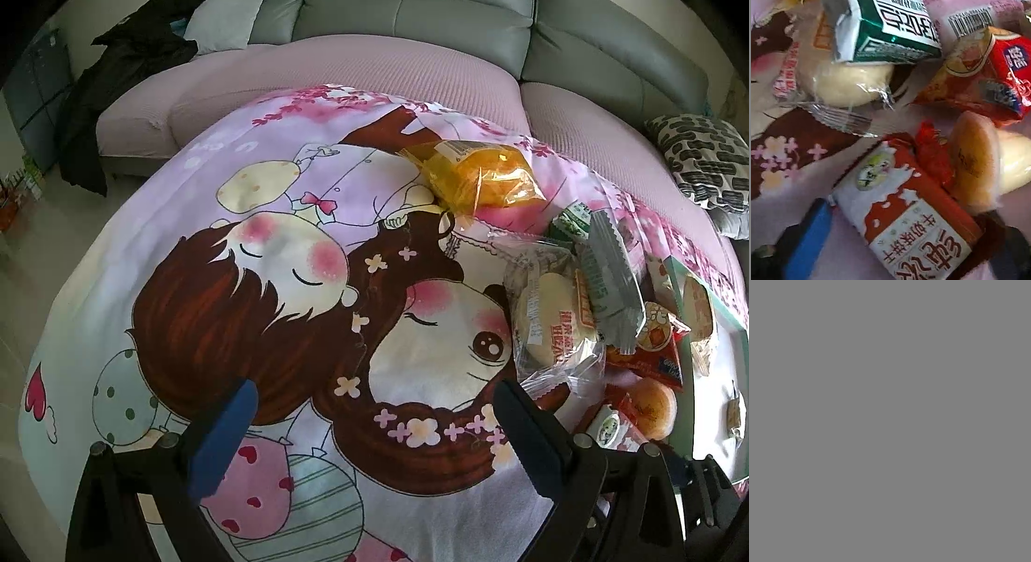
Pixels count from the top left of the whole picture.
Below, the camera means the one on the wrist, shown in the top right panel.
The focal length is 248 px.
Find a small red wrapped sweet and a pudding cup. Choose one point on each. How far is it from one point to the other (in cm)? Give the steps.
Small red wrapped sweet: pixel (932, 152), depth: about 10.5 cm
Pudding cup: pixel (992, 162), depth: about 9.2 cm
Gap across the image: about 2.3 cm
Depth gap = 10.5 - 9.2 = 1.3 cm
Distance = sqrt(gap across the image^2 + depth gap^2) = sqrt(2.3^2 + 1.3^2) = 2.6 cm
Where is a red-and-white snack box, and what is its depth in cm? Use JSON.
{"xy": [910, 218], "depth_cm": 9.6}
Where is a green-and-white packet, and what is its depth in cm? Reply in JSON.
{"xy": [879, 21], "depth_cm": 9.7}
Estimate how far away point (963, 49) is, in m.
0.12
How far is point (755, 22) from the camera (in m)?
0.19
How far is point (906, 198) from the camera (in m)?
0.10
